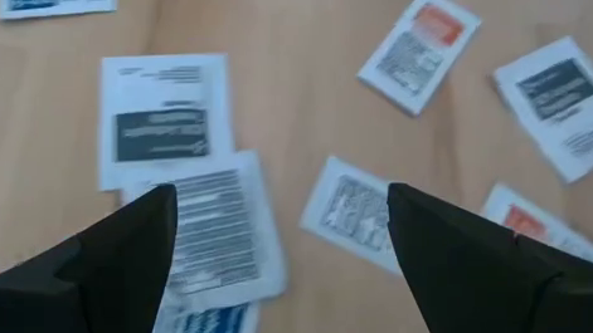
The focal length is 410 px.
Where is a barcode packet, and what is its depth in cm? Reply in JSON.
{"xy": [406, 68], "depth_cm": 18.3}
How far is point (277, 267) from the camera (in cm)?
15.0
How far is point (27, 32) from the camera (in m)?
0.174
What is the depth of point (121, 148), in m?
0.160
